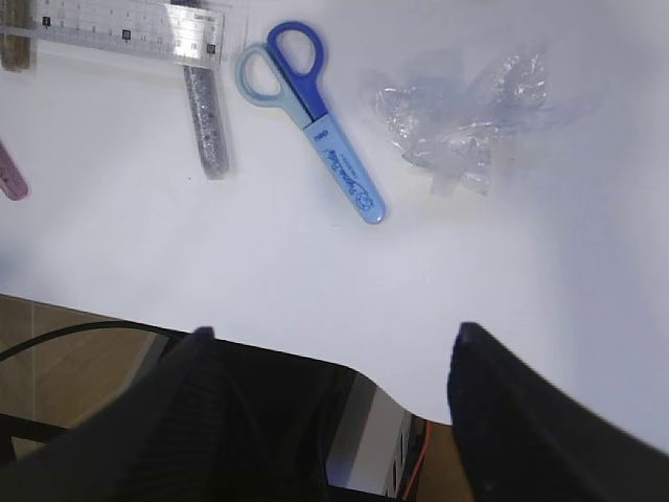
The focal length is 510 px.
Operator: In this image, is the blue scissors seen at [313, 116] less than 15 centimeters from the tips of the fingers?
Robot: no
